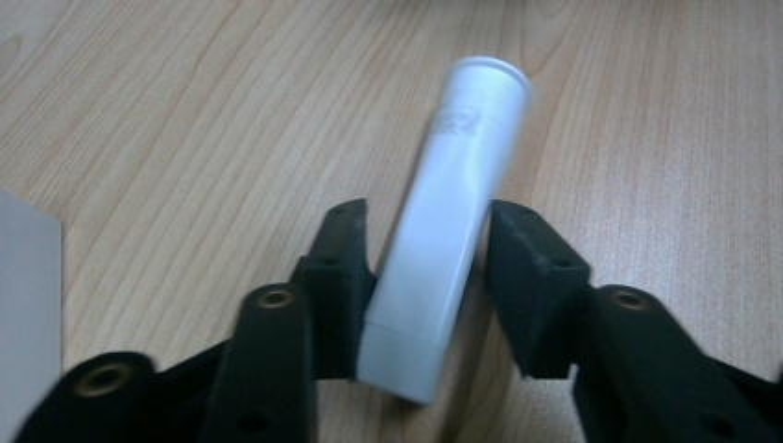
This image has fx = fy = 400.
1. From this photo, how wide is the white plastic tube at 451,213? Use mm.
19
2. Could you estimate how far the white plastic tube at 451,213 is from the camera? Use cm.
9.2
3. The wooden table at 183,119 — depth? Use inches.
5.9
